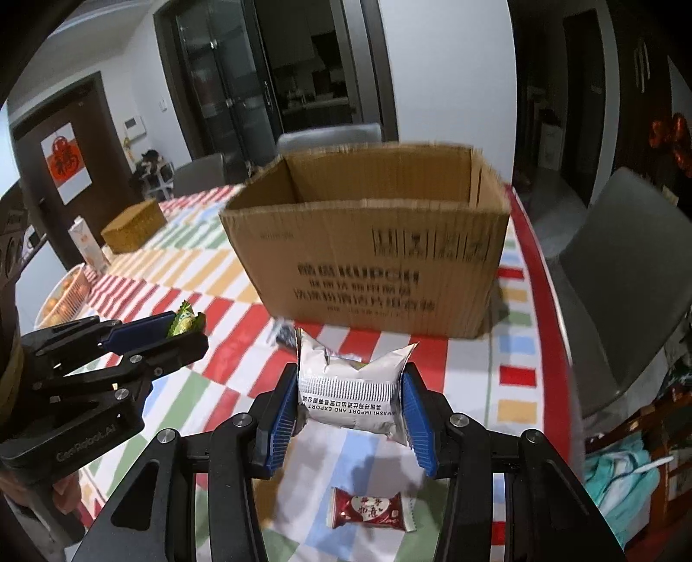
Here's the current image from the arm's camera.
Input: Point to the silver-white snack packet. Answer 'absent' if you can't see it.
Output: column 350, row 389
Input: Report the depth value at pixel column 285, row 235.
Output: 201 mm, roughly.
